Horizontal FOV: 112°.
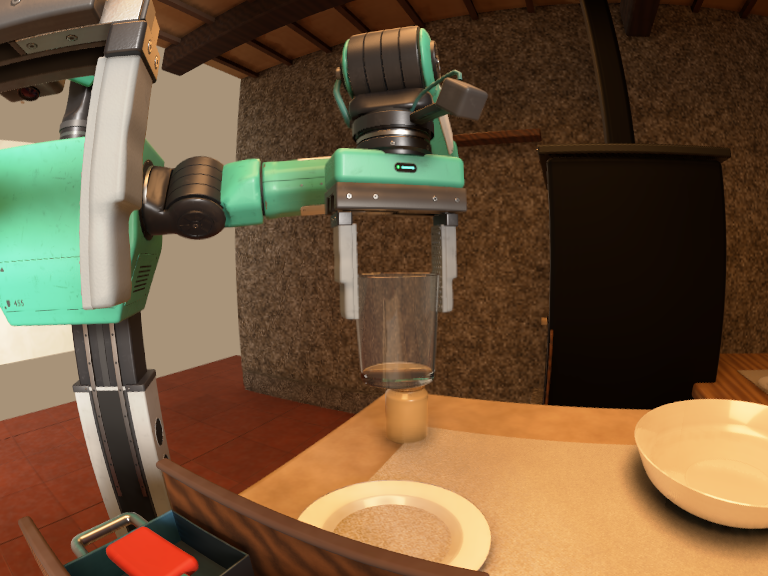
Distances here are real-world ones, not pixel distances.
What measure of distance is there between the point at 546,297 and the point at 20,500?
342.0 centimetres

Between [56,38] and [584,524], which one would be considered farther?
[584,524]

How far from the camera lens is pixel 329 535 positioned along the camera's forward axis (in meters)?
0.28

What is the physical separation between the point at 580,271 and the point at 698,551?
1.13 meters

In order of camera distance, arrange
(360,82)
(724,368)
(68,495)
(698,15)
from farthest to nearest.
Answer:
(698,15), (68,495), (724,368), (360,82)

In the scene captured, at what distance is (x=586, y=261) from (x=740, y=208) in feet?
5.45

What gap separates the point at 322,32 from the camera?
2.66m

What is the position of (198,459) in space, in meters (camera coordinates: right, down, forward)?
(-1.166, 1.078, 2.127)

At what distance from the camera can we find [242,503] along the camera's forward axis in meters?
0.32

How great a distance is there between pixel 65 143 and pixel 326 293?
2.67 meters

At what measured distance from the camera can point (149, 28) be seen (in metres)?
0.09

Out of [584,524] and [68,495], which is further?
[68,495]

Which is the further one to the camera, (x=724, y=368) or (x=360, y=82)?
(x=724, y=368)

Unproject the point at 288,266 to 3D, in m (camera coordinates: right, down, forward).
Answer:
(-0.804, -0.181, 3.245)

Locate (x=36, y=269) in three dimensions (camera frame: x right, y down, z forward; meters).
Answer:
(-0.543, -0.029, 0.446)

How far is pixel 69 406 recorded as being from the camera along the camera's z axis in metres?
2.63

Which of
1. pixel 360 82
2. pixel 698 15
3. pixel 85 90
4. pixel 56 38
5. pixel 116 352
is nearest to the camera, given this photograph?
pixel 56 38

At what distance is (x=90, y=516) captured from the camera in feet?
4.43

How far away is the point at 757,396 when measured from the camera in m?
0.89

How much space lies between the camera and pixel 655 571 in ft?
0.98

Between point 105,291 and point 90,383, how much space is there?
824 mm

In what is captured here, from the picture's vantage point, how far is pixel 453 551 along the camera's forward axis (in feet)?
1.33

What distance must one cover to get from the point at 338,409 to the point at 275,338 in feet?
2.82
